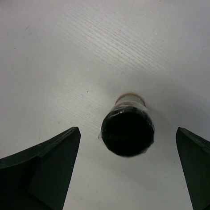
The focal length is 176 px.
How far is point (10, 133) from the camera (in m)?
0.248
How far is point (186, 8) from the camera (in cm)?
20.8
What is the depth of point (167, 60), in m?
0.220
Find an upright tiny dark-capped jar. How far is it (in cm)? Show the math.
Pixel: (127, 133)
Opposite edges: (109, 112), (153, 142)
Size in the image = √((153 − 109)² + (142 − 112)²) = 53 px
True size ≈ 4.0 cm
Distance from the camera = focal length × true size / size in the image = 176 × 4.0 / 53 = 13.3 cm
